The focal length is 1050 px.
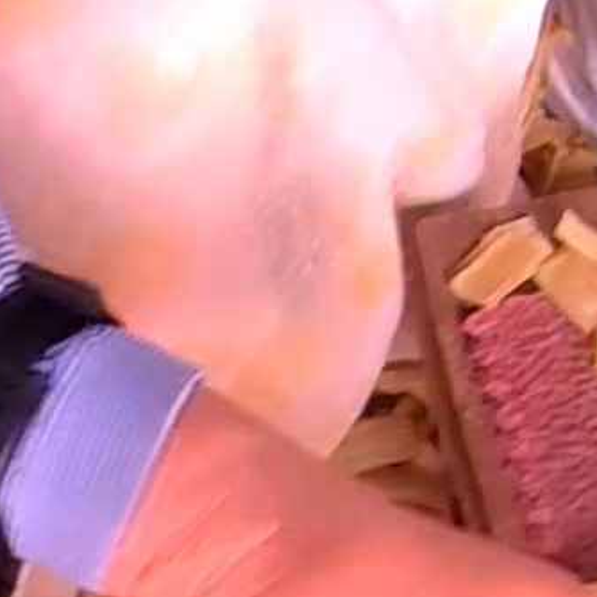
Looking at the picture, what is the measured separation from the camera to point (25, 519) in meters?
0.24

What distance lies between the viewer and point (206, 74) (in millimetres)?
307

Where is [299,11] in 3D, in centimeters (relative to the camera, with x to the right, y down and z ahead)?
(0.0, -8.1, 30.5)

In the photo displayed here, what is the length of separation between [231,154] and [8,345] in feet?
0.36

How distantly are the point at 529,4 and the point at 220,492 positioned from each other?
28.3cm

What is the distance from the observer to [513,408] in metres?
0.36

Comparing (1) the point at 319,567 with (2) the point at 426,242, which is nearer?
(1) the point at 319,567

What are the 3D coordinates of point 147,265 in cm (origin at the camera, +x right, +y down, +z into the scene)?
(-5.0, -1.1, 34.7)

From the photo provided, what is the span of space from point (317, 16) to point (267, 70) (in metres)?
0.02

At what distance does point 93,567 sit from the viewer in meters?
0.24

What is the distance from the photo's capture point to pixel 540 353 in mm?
366

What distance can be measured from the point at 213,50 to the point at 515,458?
168mm

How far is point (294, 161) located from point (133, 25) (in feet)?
0.20

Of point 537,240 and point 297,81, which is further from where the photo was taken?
point 537,240

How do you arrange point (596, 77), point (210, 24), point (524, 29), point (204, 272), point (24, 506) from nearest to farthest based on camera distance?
point (24, 506) → point (210, 24) → point (204, 272) → point (524, 29) → point (596, 77)

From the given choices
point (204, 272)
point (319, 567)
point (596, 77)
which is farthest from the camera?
point (596, 77)

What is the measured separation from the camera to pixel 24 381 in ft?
0.78

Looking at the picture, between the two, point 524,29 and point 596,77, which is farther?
point 596,77

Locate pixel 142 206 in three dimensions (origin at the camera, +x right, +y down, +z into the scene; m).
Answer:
(-0.049, -0.028, 0.331)

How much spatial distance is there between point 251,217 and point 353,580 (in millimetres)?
158

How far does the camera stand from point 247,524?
0.22m

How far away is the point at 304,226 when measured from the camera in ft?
1.13

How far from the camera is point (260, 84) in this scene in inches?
12.22
